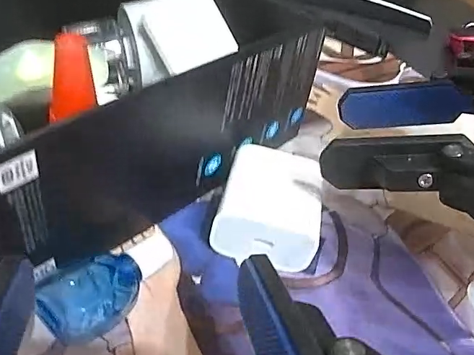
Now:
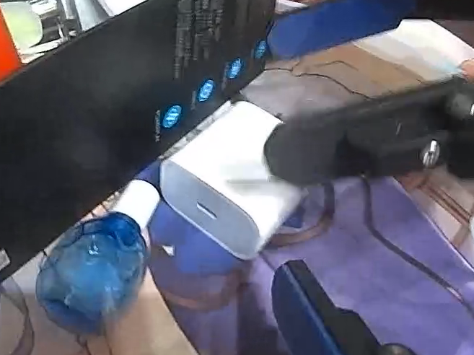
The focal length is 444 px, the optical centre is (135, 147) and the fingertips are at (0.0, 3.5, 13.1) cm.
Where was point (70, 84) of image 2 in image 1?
[135, 125]
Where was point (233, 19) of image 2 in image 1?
[275, 85]
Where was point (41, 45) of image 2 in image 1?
[106, 87]
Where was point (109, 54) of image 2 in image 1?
[169, 105]
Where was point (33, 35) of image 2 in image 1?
[102, 77]
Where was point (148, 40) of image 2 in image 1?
[203, 97]
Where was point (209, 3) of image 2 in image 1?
[257, 69]
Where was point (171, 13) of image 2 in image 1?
[225, 76]
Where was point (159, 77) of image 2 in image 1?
[208, 130]
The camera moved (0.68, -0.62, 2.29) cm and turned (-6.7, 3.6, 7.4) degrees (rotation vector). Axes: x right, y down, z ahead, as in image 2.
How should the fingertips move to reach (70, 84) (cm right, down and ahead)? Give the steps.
In image 1: (135, 125)
Lens distortion: small
With the camera's turn undone = (135, 125) rotated by (6.7, -3.6, -7.4) degrees = (101, 74)
Disparity in x = 101 − 70 = 31 px
Pixels from centre = 101 − 135 = -34 px
Depth = (focal length × move right − pixels from centre × move ahead) ÷ disparity = (444 × 0.68 − (-34) × 2.29) ÷ 31 = (301.92 − (-77.86)) ÷ 31 = 379.78 ÷ 31 = 12.3 cm
Right of the camera = (x − centre x) × depth ÷ focal length = (70 − 135) × 12.3 ÷ 444 = -1.8 cm
Down from the camera = (y − centre y) × depth ÷ focal length = (84 − 147) × 12.3 ÷ 444 = -1.7 cm
From the fingertips = (right, down, depth) − fingertips = (-1.8, -1.7, 12.3) − (0.0, 3.5, 13.1) = (-1.8, -5.2, -0.8) cm
Would the fingertips close on that exact spot? no
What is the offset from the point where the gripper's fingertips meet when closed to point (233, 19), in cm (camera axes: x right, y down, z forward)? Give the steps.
In image 1: (275, 85)
Lens distortion: small
With the camera's turn undone = (275, 85) rotated by (6.7, -3.6, -7.4) degrees = (236, 17)
Disparity in x = 236 − 233 = 3 px, too small to triangulate
Estimated depth ≈ 16.6 cm
Right of the camera ≈ 3.8 cm
Down from the camera ≈ -5.0 cm
From the fingertips = (right, down, depth) − fingertips = (3.8, -5.0, 16.6) − (0.0, 3.5, 13.1) = (3.8, -8.5, 3.5) cm
Would the fingertips close on that exact spot? no
